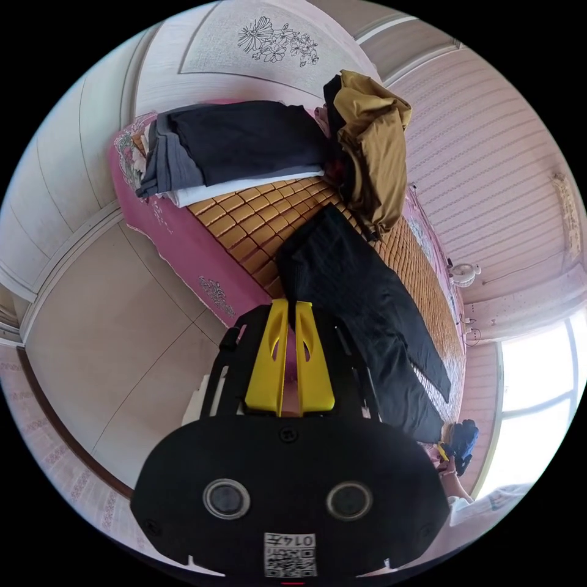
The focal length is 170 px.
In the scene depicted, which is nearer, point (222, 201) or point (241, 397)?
point (241, 397)

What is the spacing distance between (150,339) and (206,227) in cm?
55.4

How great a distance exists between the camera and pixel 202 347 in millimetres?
588

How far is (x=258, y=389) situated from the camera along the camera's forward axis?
65 millimetres

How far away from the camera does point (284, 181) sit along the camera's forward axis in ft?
0.99

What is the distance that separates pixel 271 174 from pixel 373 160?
7.52 inches

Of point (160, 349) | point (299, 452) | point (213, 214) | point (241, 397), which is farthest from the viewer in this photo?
point (160, 349)

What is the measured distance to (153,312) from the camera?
51.7 centimetres

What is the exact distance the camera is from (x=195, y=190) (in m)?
0.18

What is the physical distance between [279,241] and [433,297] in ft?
2.67

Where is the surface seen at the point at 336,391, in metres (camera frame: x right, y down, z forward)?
(0.017, 0.038, 0.065)

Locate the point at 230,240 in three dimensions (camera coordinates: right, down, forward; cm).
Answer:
(-8.8, -8.1, 21.9)

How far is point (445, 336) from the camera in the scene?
2.255ft

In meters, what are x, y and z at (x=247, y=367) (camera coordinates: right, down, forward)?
(-0.021, 0.031, 0.073)

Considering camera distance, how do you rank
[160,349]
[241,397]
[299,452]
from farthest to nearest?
[160,349] → [241,397] → [299,452]

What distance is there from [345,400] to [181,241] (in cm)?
32.7

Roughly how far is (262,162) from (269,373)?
11.74 inches

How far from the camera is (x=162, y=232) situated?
0.28 metres

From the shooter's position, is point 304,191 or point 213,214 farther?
point 304,191

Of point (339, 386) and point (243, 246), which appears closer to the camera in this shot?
point (339, 386)

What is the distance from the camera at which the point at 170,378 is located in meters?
0.49

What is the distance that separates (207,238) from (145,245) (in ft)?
2.04

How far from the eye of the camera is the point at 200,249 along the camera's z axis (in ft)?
0.76
